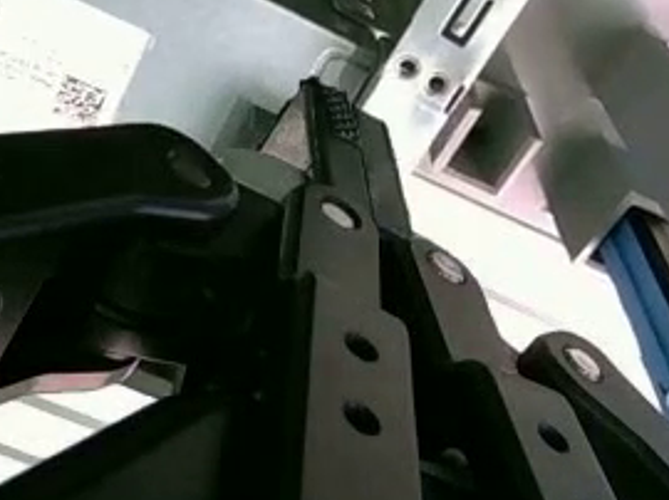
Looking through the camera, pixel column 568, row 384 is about 0.118 m away.
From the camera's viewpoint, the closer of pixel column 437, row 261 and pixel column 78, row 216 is pixel column 78, row 216.
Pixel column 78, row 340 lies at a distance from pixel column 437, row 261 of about 0.048 m.
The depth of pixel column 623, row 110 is 0.363 m.
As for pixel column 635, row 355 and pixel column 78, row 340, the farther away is pixel column 635, row 355.
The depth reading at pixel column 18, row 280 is 0.099 m.
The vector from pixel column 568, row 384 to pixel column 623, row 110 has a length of 0.265 m.
